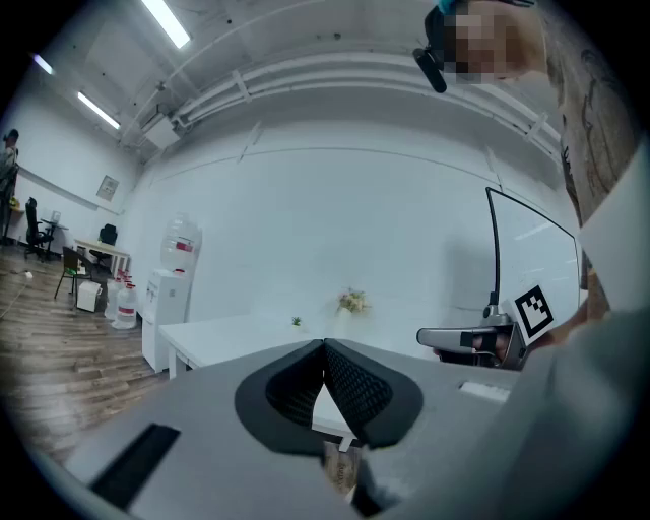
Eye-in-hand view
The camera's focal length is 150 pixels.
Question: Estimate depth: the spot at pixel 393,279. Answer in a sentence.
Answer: The depth of the spot at pixel 393,279 is 863 mm.

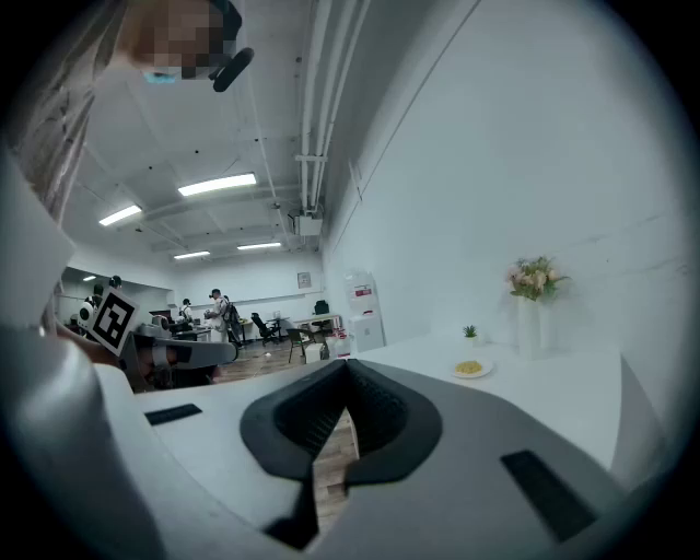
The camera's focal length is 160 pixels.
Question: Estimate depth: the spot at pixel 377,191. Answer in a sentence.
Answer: The depth of the spot at pixel 377,191 is 1400 mm.

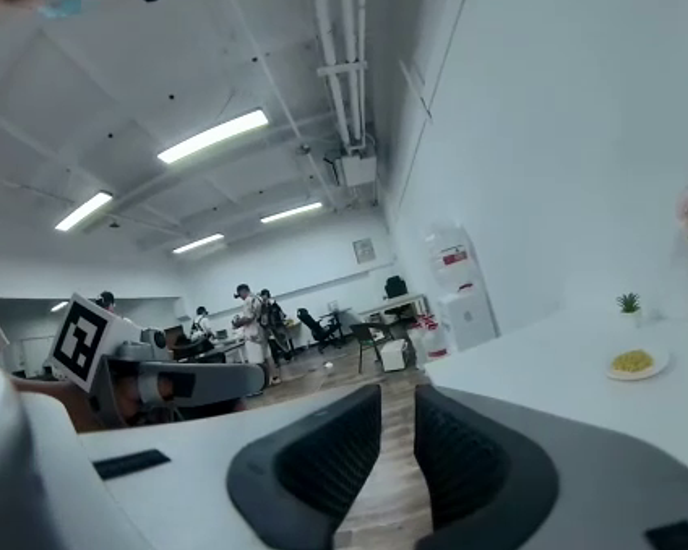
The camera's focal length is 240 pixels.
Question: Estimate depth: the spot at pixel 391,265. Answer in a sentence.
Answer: The depth of the spot at pixel 391,265 is 4991 mm.

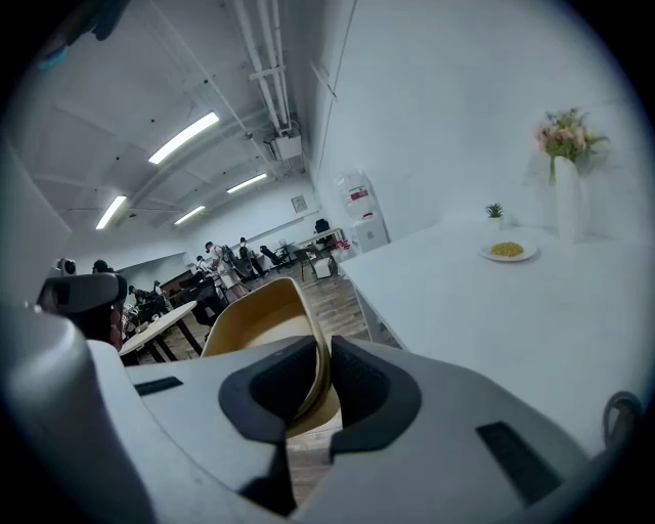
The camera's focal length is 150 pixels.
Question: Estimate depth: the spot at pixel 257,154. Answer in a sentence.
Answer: The depth of the spot at pixel 257,154 is 3543 mm.

